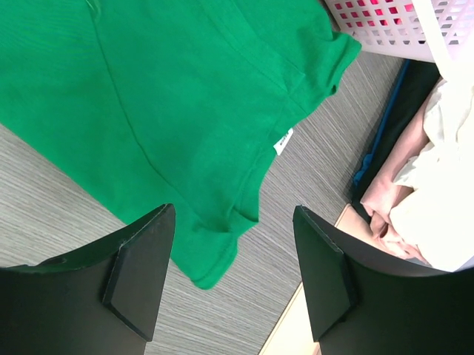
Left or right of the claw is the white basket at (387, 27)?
Right.

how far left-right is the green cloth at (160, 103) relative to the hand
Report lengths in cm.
5.2 cm left.

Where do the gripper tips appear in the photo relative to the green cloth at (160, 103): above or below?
Below.

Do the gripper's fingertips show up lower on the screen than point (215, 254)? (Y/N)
N.

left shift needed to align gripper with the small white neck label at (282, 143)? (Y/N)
N.

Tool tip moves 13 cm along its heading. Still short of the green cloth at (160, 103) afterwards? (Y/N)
N.

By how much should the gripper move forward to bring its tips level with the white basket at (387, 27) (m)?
Roughly 0.168 m.

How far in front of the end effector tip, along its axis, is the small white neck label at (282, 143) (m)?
Roughly 0.122 m.

